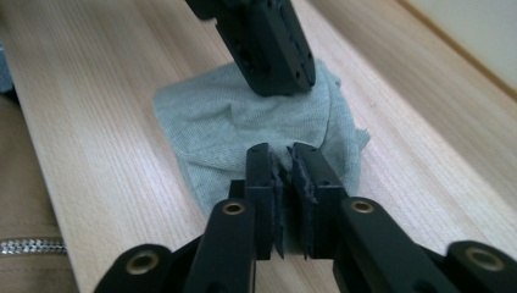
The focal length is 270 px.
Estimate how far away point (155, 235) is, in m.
0.12
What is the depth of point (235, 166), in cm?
9.5
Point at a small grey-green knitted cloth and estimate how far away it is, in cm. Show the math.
Pixel: (217, 119)
Endpoints: (172, 145), (353, 121)
Apparent span = √((353 - 172)² + (145 - 121)²) = 183 px
Real span ≈ 7.0 cm
Depth = focal length · real span / apparent span = 270 · 7.0 / 183 = 10.3 cm
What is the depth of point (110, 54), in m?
0.16
